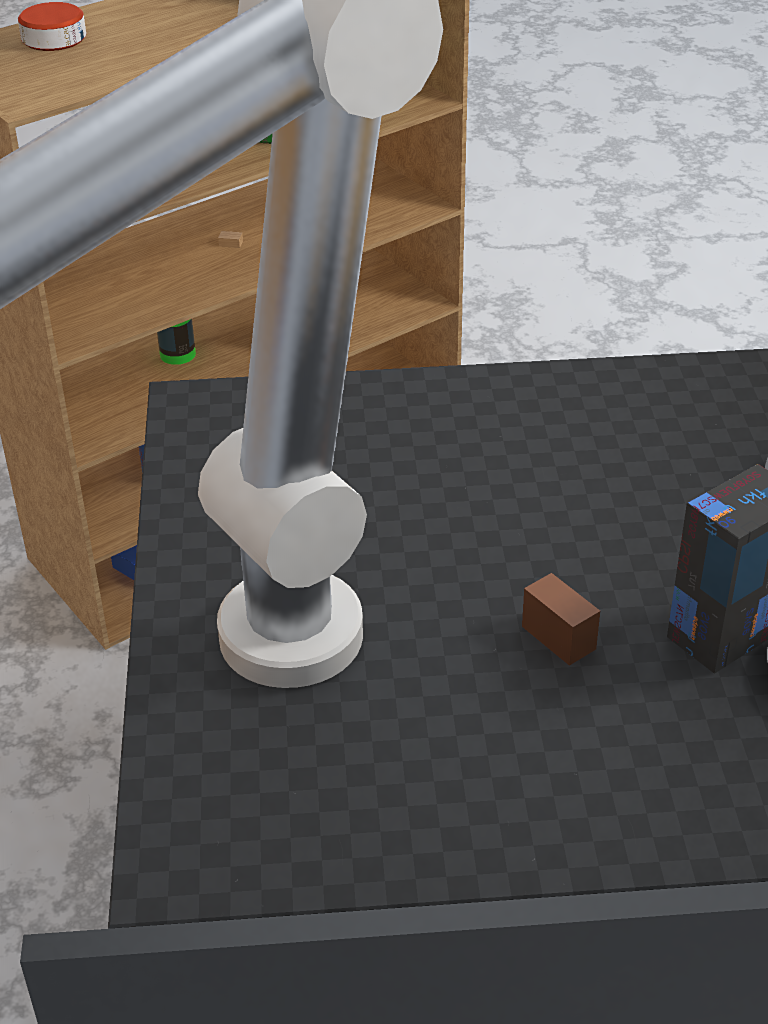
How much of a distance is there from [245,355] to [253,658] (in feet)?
3.314

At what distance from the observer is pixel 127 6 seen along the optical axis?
2.086 m

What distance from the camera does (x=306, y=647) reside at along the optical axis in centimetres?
144.3

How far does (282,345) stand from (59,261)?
26.6 cm

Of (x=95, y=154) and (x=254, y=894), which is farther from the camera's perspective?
(x=254, y=894)

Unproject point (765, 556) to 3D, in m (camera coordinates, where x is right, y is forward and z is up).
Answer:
(0.351, 1.396, -0.041)

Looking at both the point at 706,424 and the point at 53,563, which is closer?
the point at 706,424

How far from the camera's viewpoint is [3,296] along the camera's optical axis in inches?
40.03

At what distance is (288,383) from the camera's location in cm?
127.6

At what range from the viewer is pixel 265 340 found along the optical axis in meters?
1.268

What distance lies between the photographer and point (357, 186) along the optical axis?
119.2cm

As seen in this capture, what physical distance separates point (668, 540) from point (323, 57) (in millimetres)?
718

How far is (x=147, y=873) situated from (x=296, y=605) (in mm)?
282

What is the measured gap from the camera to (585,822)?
4.339 feet

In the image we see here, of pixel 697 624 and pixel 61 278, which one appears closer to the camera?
pixel 697 624

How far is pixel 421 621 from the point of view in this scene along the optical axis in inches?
59.78

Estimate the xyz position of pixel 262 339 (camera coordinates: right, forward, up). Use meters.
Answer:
(-0.102, 1.271, 0.145)
